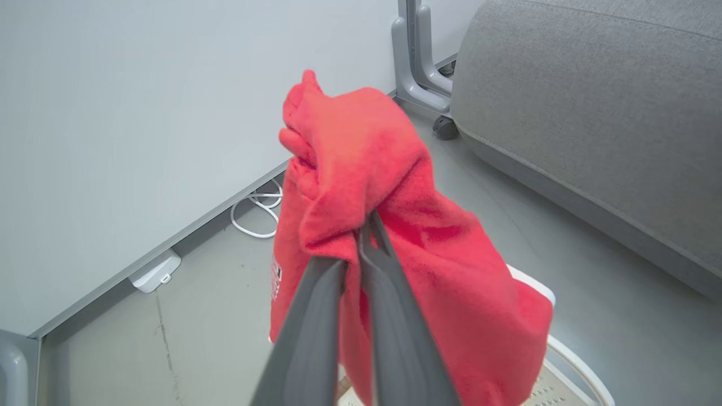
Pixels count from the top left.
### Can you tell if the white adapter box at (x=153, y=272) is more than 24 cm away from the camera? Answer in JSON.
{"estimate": true}

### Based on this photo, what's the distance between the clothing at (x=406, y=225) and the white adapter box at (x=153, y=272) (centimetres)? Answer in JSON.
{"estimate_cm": 65.0}

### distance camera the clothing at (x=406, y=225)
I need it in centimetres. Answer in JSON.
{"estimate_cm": 10.2}

